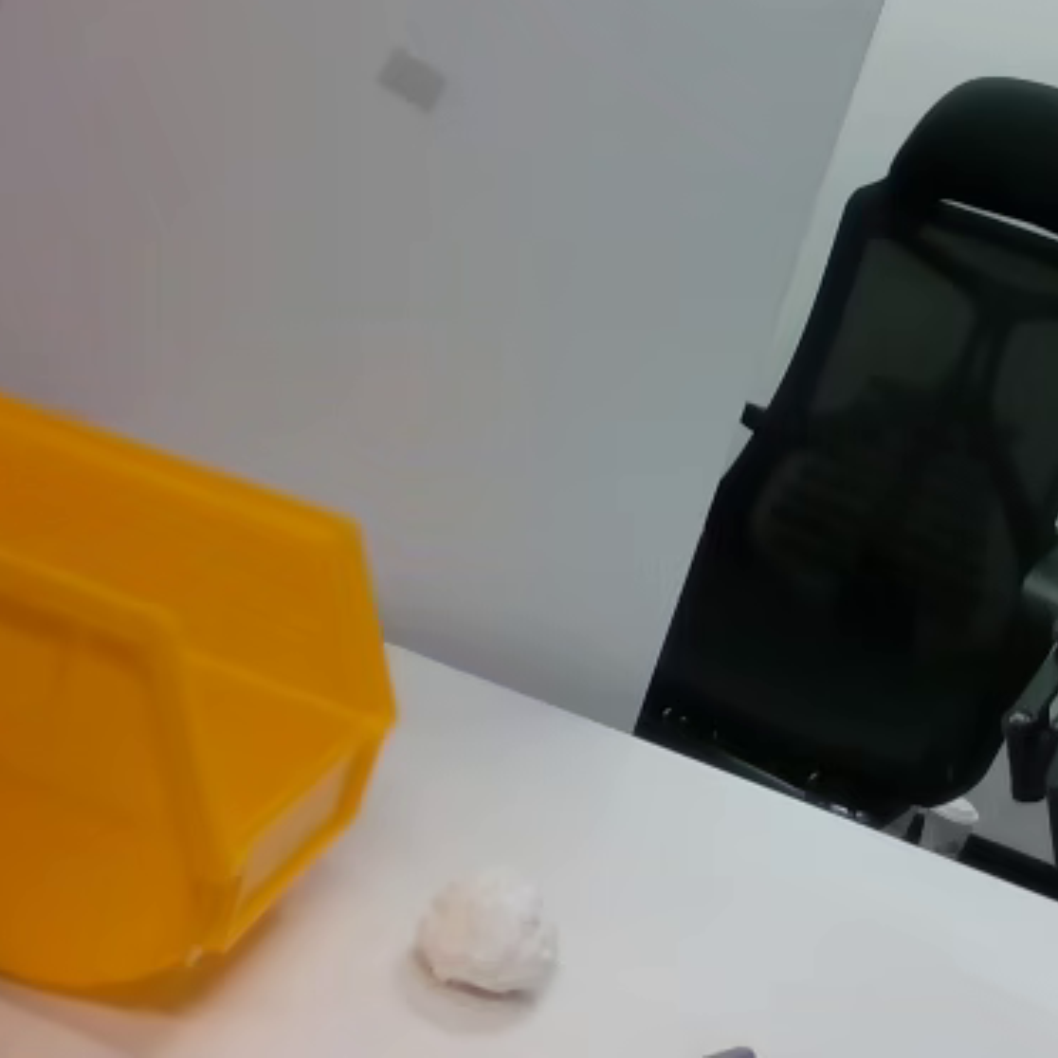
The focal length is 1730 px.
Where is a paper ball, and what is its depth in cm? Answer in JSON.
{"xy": [490, 934], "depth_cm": 55.6}
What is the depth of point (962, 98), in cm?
242.5
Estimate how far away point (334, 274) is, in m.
0.847
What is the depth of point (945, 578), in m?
2.345
